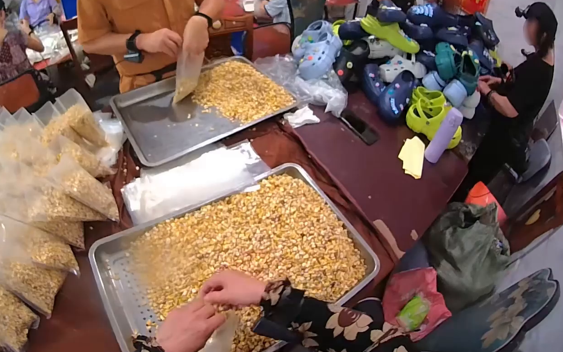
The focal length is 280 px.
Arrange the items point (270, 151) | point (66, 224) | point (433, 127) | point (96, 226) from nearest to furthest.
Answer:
point (66, 224) → point (96, 226) → point (270, 151) → point (433, 127)

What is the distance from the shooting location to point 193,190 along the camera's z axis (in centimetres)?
68.4

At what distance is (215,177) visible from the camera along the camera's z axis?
73.3 cm

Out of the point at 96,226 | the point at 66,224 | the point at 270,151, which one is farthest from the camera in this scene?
the point at 270,151

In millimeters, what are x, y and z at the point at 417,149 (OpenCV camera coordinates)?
(541, -83, 1003)

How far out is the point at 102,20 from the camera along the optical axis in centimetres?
67.7

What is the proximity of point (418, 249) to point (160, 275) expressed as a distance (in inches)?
47.78

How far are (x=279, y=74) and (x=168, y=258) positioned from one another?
2.905ft

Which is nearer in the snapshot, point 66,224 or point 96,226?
point 66,224

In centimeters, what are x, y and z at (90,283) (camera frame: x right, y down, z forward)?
(-41.7, 27.2, 50.7)

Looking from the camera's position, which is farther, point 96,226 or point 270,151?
point 270,151

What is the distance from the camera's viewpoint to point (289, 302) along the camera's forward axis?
0.394 metres

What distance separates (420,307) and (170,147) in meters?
1.134

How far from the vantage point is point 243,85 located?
0.998 metres

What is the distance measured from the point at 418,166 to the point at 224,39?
3.782ft

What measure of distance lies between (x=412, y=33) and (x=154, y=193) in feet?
3.987

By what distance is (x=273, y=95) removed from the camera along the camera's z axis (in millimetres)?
964

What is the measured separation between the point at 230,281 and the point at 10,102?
210.2 cm

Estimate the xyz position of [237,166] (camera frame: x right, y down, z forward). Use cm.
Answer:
(-12.3, -2.7, 78.2)

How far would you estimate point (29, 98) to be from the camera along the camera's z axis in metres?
1.256

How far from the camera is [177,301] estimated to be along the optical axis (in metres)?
0.527

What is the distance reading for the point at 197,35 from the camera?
0.761 meters
